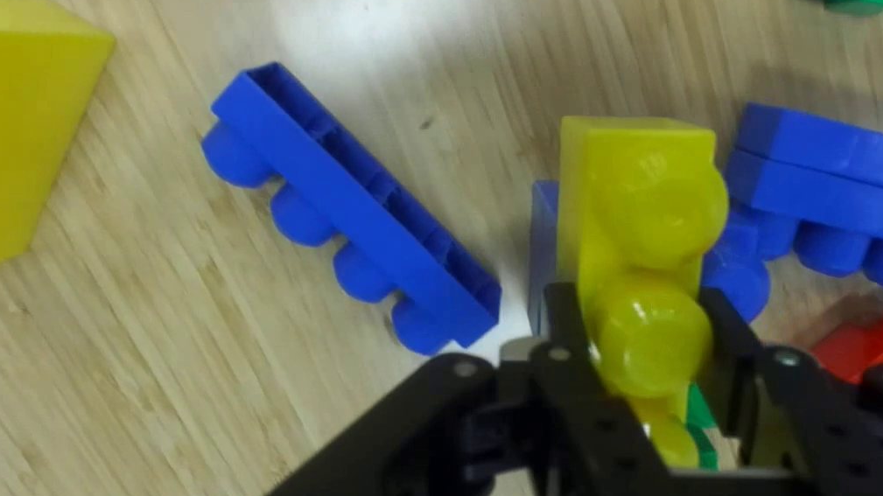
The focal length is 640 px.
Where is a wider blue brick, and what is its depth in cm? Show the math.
Location: (276, 135)
Opposite edges: (223, 93), (471, 343)
Apparent size = √((471 - 223)² + (343 - 93)²) = 352 px
True size ≈ 12.1 cm
Distance = focal length × true size / apparent size = 640 × 12.1 / 352 = 22.0 cm
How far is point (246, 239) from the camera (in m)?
0.26
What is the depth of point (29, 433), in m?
0.28
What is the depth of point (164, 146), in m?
0.24
